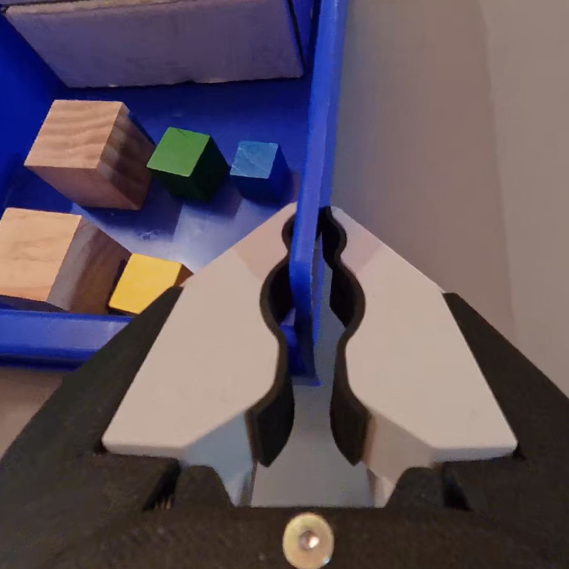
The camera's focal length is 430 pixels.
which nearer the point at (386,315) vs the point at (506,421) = The point at (506,421)
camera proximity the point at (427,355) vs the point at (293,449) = The point at (427,355)
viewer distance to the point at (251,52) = 223 mm
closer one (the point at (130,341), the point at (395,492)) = The point at (395,492)
